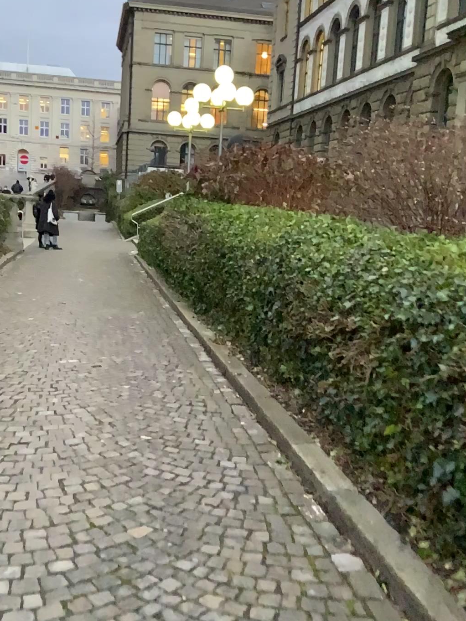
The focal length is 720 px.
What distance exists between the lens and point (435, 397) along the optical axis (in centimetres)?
328

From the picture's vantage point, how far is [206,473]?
395 cm

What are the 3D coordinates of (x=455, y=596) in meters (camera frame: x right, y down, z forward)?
(0.82, 1.06, 2.71)

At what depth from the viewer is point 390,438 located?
359 centimetres

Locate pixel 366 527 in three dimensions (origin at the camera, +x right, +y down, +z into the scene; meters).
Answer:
(0.59, 0.96, 3.21)

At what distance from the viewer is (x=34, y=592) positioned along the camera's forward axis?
2657 millimetres

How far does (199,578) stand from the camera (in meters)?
2.83

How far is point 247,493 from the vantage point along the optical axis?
3.71 metres

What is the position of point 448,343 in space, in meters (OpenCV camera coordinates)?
(0.99, 0.15, 3.35)

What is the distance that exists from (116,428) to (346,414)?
4.73 feet

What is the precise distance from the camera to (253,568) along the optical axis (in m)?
2.95

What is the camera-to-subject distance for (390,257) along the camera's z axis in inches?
180

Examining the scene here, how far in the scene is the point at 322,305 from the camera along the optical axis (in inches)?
196
